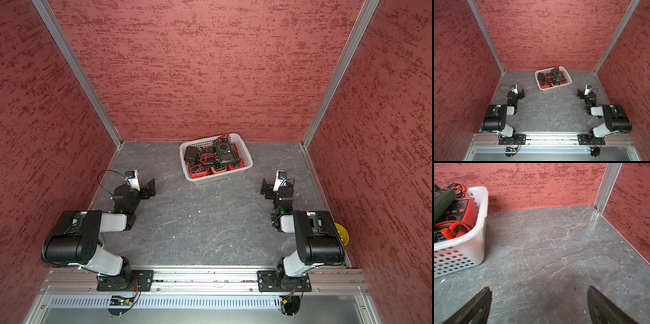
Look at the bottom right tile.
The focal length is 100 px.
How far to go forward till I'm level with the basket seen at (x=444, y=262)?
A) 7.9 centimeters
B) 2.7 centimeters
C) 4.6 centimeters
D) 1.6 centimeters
A) 7.9 centimeters
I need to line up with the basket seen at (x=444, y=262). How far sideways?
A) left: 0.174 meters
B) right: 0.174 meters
A) left: 0.174 meters
